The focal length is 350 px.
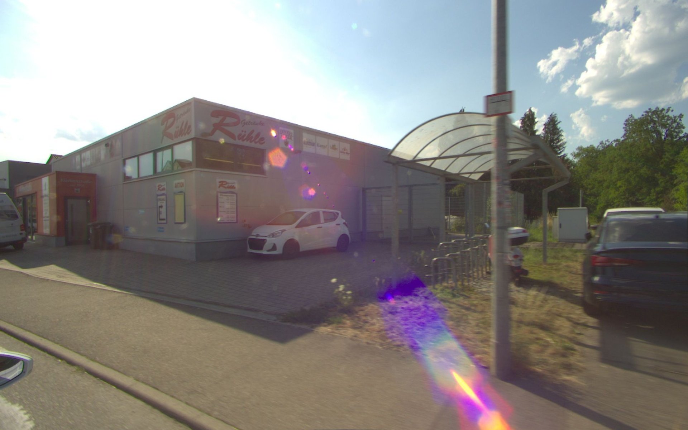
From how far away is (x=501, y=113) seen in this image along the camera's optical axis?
318 cm

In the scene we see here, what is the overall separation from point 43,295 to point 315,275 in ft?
18.0

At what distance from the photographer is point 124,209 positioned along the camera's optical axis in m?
14.3

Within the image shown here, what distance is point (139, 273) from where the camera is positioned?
9.17 metres

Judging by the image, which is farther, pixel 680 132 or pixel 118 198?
pixel 680 132

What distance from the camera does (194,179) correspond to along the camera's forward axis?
1048 cm

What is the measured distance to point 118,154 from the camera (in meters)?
14.7

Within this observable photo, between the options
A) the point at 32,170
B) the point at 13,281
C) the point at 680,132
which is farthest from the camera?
the point at 680,132

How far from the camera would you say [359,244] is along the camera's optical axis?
15064 millimetres

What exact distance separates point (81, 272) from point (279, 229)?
5508mm

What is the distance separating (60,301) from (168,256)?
16.5ft

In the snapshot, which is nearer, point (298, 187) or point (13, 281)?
point (13, 281)

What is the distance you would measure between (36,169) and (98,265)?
122 ft

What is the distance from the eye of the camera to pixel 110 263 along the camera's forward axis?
10708 millimetres

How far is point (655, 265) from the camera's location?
4.12 m

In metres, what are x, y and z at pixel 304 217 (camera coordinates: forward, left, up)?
(11.16, 1.27, 0.12)

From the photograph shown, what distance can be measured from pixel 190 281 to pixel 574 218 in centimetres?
1464

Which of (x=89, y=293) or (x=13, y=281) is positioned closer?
(x=89, y=293)

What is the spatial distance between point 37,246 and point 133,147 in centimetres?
681

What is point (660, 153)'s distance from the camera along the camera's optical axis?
59.5m

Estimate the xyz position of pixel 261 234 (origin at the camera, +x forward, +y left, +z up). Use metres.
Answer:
(10.61, 2.49, -0.37)

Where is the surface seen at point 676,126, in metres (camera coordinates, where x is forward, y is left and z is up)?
(59.95, -56.57, 15.62)

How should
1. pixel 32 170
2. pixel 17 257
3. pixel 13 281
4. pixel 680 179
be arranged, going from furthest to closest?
pixel 680 179
pixel 32 170
pixel 17 257
pixel 13 281
